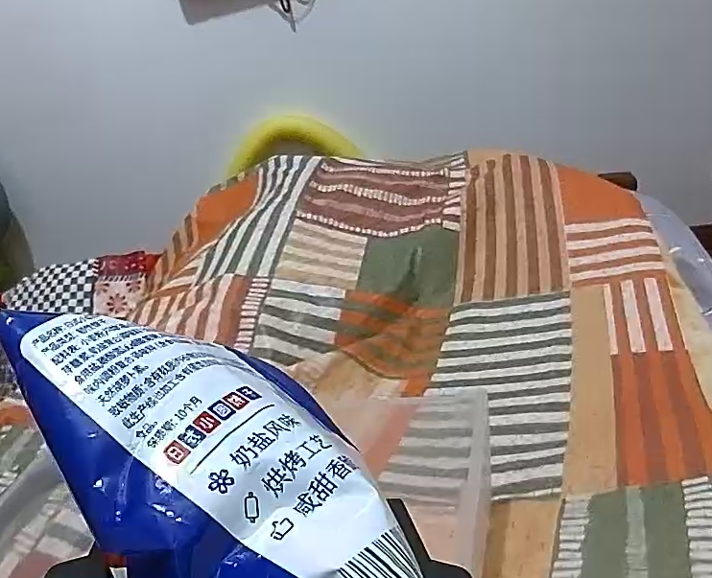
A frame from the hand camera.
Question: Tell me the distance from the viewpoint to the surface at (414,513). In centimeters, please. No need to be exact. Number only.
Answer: 31

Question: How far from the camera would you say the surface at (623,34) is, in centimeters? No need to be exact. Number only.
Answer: 136

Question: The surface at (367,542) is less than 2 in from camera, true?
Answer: No.

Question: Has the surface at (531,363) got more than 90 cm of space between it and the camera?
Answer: No.

